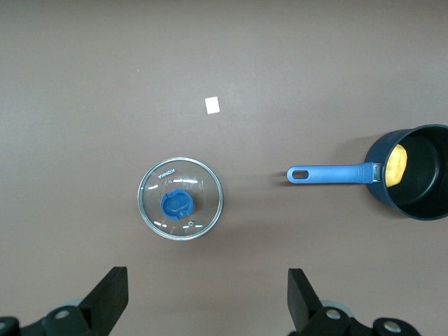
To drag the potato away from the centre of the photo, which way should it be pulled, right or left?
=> right
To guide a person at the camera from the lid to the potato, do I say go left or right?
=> right
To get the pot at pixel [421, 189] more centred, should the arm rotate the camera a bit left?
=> no
